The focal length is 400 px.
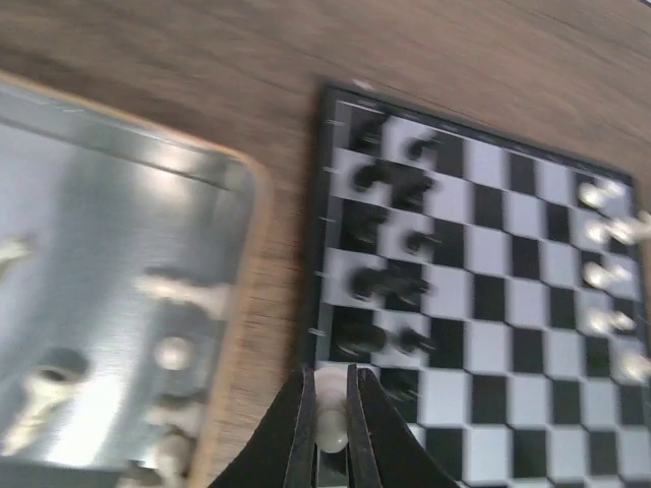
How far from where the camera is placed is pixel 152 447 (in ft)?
0.626

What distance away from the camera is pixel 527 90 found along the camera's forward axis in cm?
33.6

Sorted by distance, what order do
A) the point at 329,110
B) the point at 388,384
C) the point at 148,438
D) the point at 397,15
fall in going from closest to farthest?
1. the point at 148,438
2. the point at 388,384
3. the point at 329,110
4. the point at 397,15

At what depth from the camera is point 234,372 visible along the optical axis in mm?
215

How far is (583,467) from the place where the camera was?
0.261 metres

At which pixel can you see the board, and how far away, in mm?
[488,300], 261 mm

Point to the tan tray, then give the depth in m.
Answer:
(122, 203), 0.210 m

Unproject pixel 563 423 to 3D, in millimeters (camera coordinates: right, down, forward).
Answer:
(155, 117, 262)

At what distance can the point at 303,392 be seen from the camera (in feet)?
0.263

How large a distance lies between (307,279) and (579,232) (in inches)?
8.60

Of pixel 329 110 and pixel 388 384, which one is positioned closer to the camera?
pixel 388 384

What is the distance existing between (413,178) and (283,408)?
0.211 meters

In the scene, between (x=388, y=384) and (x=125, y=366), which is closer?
(x=125, y=366)

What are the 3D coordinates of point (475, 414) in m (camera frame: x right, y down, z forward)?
(0.089, 0.102, 0.242)

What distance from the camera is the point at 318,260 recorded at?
22.7cm

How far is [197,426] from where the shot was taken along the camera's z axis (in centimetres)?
19.2

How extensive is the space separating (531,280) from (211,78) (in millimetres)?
250

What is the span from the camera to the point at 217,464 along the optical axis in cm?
20.4

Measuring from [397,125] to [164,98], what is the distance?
14.5cm
